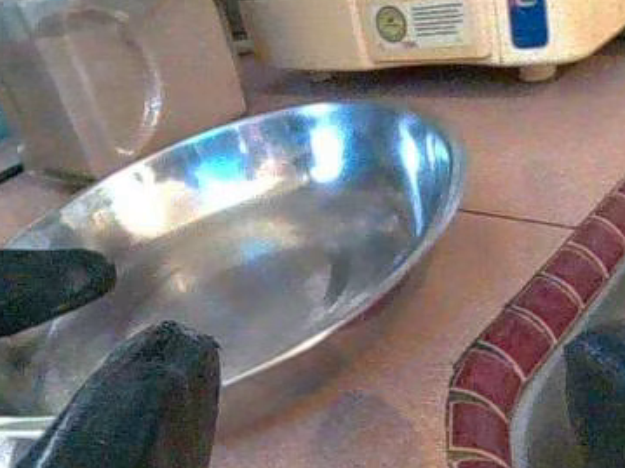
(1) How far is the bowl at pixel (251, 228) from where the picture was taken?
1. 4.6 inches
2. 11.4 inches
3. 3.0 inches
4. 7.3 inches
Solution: 2. 11.4 inches
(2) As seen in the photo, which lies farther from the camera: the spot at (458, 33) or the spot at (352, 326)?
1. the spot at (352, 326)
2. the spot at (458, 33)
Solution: 2. the spot at (458, 33)
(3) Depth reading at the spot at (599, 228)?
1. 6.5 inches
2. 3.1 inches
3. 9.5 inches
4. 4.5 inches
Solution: 3. 9.5 inches
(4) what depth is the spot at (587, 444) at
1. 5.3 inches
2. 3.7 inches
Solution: 2. 3.7 inches
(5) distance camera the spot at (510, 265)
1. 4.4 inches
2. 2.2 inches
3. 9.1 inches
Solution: 3. 9.1 inches
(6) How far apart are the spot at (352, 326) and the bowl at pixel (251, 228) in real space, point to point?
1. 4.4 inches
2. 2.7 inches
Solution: 1. 4.4 inches
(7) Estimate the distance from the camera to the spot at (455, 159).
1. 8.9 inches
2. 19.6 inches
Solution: 1. 8.9 inches
